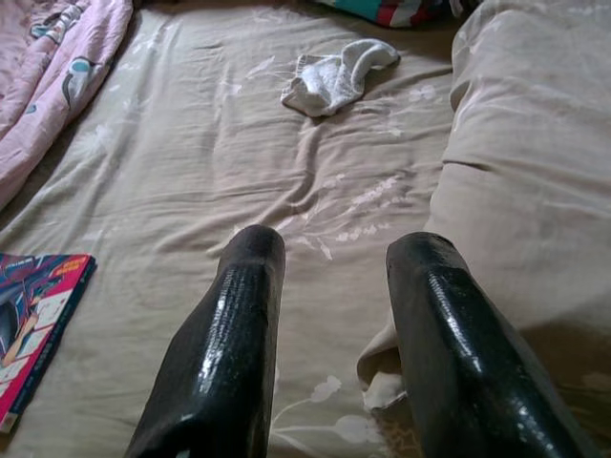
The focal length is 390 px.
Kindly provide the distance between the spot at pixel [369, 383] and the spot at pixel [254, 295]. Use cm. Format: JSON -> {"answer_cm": 31}
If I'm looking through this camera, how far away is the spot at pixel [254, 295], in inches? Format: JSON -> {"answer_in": 3}
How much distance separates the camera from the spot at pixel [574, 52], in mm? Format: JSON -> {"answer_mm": 422}
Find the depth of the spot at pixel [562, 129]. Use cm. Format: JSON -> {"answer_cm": 35}
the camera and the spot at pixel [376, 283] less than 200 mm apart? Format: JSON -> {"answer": false}
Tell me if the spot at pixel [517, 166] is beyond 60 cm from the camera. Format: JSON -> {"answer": false}
